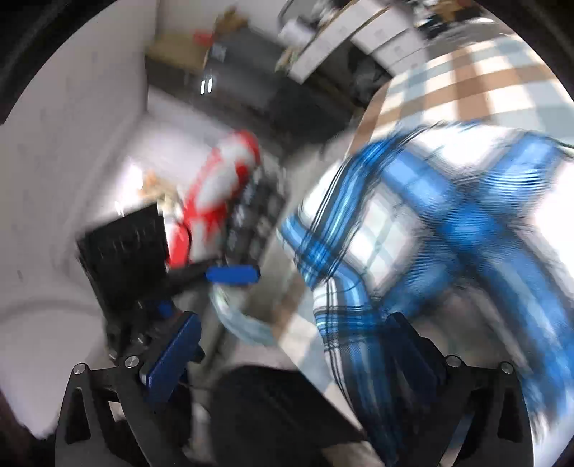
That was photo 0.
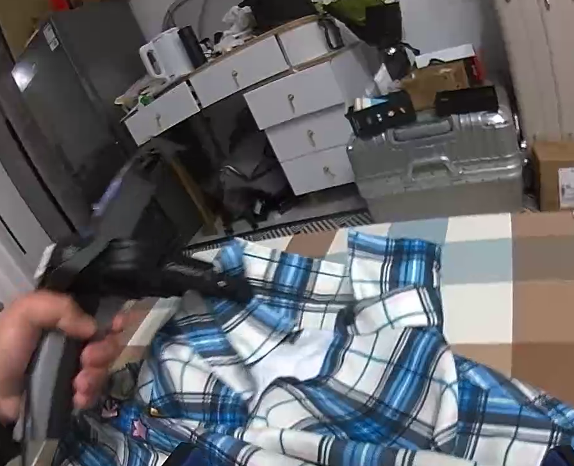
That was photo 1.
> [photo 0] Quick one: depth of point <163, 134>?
257 centimeters
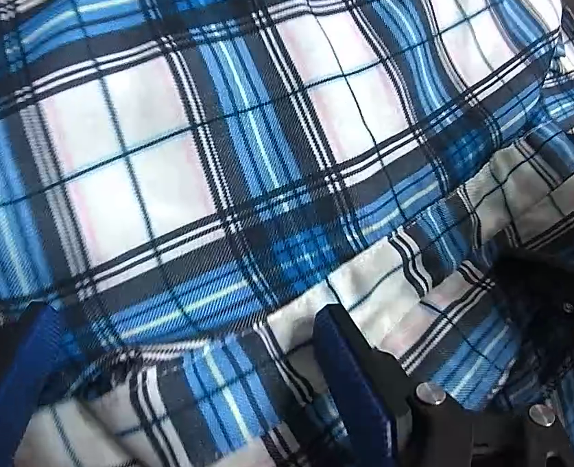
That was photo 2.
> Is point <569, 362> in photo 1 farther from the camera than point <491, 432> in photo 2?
Yes
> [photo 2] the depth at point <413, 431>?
7 centimeters
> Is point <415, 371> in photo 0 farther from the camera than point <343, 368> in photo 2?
No
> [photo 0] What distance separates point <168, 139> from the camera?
263 centimeters
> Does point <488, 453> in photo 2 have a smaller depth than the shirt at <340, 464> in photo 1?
Yes
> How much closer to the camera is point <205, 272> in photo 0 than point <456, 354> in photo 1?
4 centimeters
